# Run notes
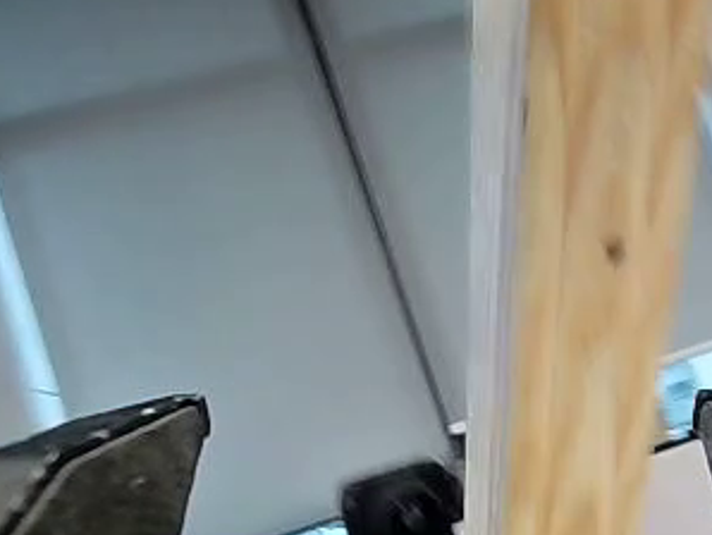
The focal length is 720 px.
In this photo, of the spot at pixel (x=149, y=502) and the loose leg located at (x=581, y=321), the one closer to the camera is the spot at pixel (x=149, y=502).
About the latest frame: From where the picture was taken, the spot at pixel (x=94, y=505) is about 0.073 meters away.
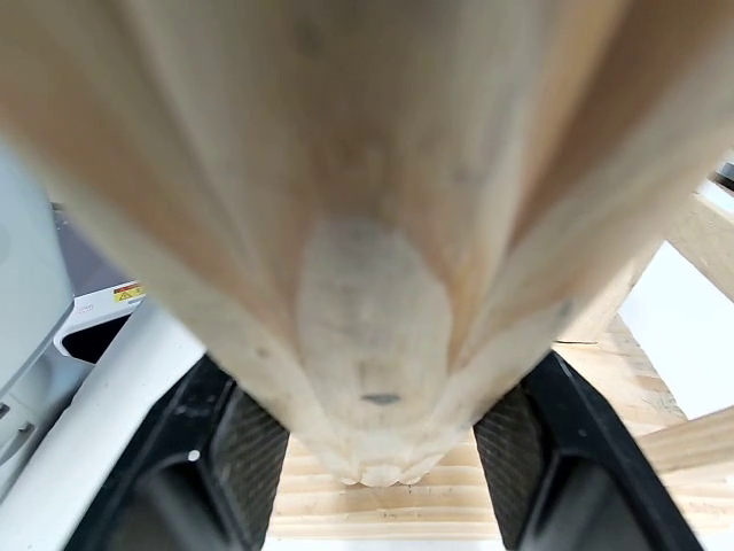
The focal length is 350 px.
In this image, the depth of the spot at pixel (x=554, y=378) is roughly 0.063 meters.
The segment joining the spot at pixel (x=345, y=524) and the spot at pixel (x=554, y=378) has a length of 0.140 meters.
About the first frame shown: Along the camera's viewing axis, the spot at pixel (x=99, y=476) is 0.075 meters out.
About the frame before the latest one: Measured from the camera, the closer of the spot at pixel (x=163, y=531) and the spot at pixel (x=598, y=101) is the spot at pixel (x=163, y=531).
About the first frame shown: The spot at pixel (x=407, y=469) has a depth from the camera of 0.277 meters.
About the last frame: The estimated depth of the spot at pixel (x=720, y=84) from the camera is 0.036 meters.
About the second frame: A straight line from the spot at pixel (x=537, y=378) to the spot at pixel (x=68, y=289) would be 0.268 meters long.
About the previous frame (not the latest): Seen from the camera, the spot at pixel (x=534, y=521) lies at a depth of 0.139 meters.
